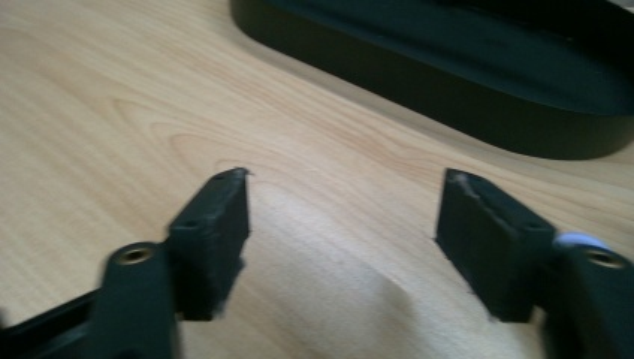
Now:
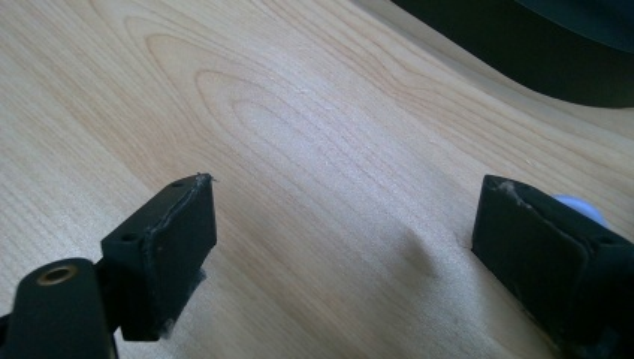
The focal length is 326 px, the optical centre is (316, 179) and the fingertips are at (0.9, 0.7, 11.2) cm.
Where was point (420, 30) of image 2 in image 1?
[405, 114]
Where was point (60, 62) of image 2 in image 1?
[93, 163]
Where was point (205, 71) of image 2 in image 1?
[223, 160]
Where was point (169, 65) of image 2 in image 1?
[191, 158]
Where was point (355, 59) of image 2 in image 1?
[354, 140]
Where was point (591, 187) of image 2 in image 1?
[586, 227]
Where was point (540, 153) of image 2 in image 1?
[533, 202]
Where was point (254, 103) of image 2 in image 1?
[271, 184]
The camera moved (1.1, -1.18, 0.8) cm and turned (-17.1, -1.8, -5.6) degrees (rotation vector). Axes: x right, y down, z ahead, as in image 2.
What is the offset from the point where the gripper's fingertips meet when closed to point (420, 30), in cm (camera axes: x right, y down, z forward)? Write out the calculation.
Same point in image 1: (405, 114)
Lens distortion: small
Without the rotation = (405, 114) rotated by (17.1, 1.8, 5.6) degrees = (438, 13)
Parallax in x = 438 - 420 = 18 px
Pixels from centre = 438 - 316 = 122 px
Depth = (focal length · move right - pixels from centre · move ahead) / parallax = (326 · 1.1 - 122 · 0.8) / 18 = (358.6 - 97.6) / 18 = 261 / 18 = 14.5 cm
Right of the camera = (x - centre x) · depth / focal length = (420 - 316) · 14.5 / 326 = 4.6 cm
Down from the camera = (y - centre y) · depth / focal length = (30 - 179) · 14.5 / 326 = -6.6 cm
From the fingertips = (right, down, depth) - fingertips = (4.6, -6.6, 14.5) - (0.9, 0.7, 11.2) = (3.7, -7.3, 3.3) cm
Between the fingers? no
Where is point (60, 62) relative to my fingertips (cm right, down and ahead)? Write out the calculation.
Same point in image 1: (93, 163)
Lens distortion: small
Without the rotation = (93, 163) rotated by (17.1, 1.8, 5.6) degrees = (100, 39)
Parallax in x = 100 - 60 = 40 px
Pixels from centre = 100 - 316 = -216 px
Depth = (focal length · move right - pixels from centre · move ahead) / parallax = (326 · 1.1 - (-216) · 0.8) / 40 = (358.6 - (-172.8)) / 40 = 531.4 / 40 = 13.3 cm
Right of the camera ≈ -10.6 cm
Down from the camera ≈ -4.8 cm
From the fingertips = (right, down, depth) - fingertips = (-10.6, -4.8, 13.3) - (0.9, 0.7, 11.2) = (-11.5, -5.5, 2.1) cm
Between the fingers? no
